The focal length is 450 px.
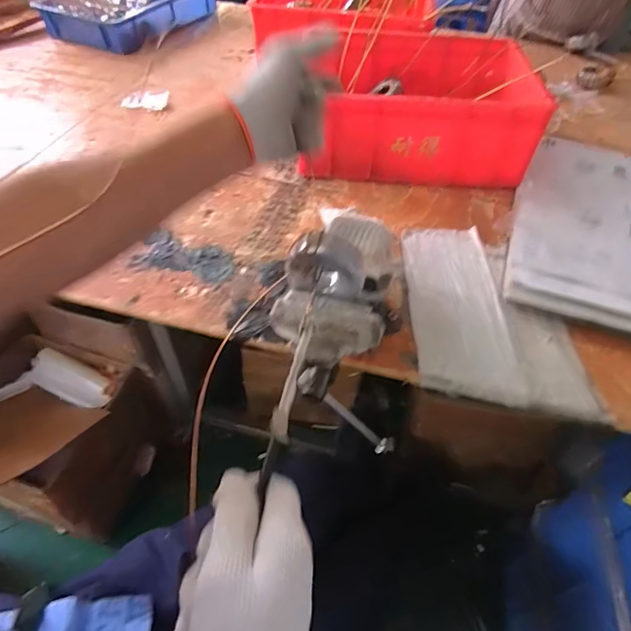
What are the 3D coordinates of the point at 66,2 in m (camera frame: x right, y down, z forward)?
(-0.654, -0.822, 1.188)

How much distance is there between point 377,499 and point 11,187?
0.959 meters

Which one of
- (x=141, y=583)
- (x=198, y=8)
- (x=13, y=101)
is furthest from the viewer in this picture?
(x=198, y=8)

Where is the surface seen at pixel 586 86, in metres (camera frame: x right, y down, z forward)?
(0.613, -0.518, 1.022)

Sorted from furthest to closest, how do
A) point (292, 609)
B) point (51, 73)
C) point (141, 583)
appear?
point (51, 73), point (141, 583), point (292, 609)

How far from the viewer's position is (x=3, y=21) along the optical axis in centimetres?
124.1

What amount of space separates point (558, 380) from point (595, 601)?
439mm

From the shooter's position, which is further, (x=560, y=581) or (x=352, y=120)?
(x=560, y=581)

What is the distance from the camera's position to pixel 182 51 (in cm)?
117.0

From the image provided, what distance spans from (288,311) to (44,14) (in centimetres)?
130.3

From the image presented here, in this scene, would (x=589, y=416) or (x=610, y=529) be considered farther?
(x=610, y=529)

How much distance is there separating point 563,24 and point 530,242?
92.0cm

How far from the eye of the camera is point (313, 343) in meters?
0.434

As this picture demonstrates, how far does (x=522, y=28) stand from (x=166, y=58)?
947 millimetres

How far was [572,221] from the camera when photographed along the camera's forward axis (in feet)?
2.191

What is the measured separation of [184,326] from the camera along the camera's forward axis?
0.590 metres

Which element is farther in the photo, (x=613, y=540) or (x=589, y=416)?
(x=613, y=540)

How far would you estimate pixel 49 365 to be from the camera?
1.075 meters

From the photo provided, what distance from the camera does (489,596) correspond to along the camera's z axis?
0.955 meters

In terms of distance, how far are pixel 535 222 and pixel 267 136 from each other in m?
0.433

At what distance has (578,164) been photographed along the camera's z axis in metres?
0.819

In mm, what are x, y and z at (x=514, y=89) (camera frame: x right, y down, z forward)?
(310, -352, 704)

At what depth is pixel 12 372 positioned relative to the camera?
1077mm
